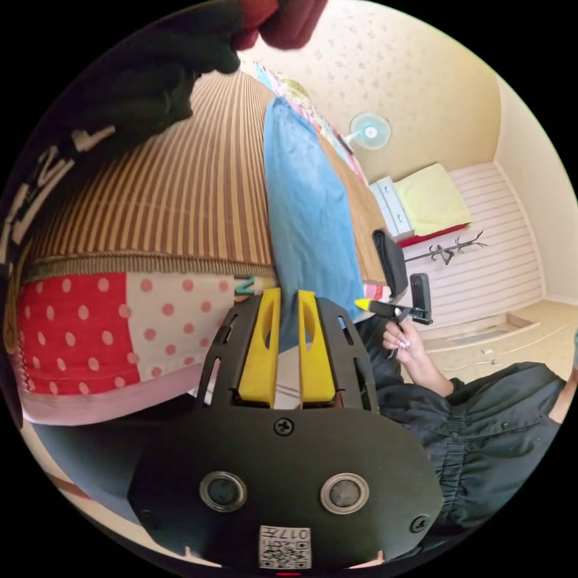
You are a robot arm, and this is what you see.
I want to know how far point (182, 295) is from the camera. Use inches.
5.5 inches.
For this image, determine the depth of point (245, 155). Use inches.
9.3 inches.
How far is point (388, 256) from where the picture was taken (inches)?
32.1 inches.
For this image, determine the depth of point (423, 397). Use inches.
13.7 inches.
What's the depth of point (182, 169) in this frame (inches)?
5.8 inches.
